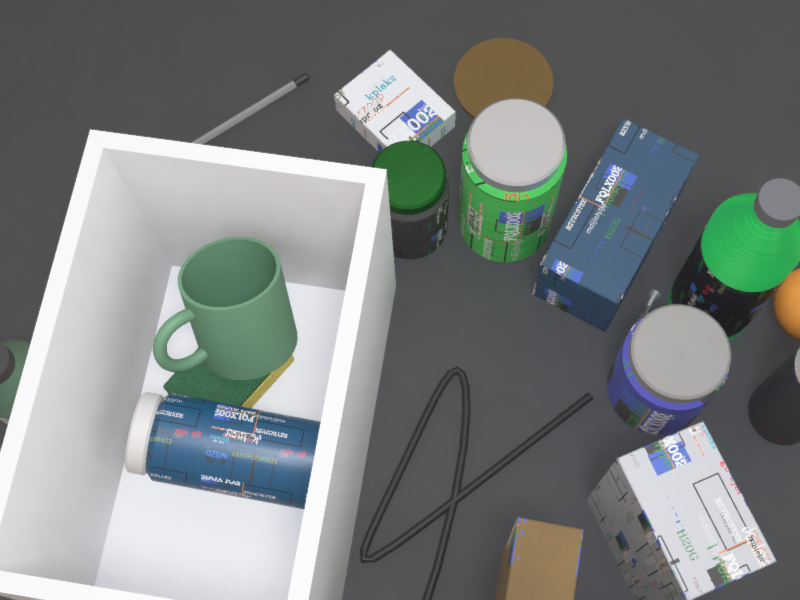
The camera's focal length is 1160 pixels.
front-most of the point at (574,121), the mug at (239,328):
The mug at (239,328)
the jar at (222,448) range from camera:
32.5 inches
which nearer the point at (570,207) vs the point at (648,389):
The point at (648,389)
depth of the point at (630,265):
34.9 inches
distance from camera to the point at (797,344):
36.9 inches
